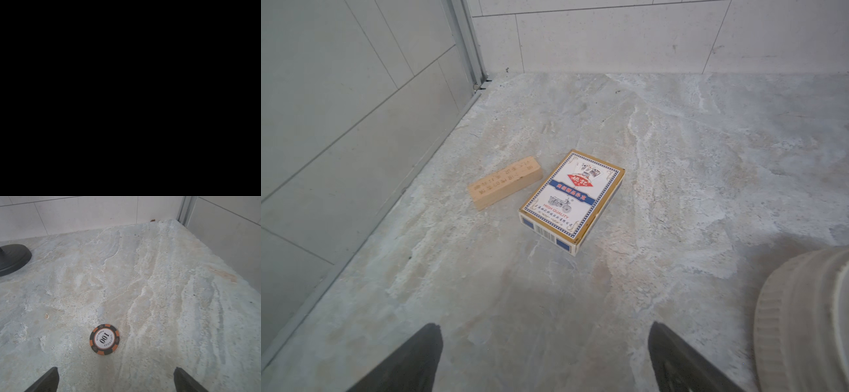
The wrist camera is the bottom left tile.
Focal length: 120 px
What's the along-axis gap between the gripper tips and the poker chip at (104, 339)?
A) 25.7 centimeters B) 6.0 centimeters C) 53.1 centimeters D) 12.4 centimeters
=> B) 6.0 centimeters
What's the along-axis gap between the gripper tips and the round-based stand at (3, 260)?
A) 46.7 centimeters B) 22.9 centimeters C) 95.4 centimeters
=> B) 22.9 centimeters
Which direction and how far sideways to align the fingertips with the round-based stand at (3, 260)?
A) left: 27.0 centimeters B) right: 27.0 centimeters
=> A) left: 27.0 centimeters
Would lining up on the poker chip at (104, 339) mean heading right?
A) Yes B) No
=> B) No
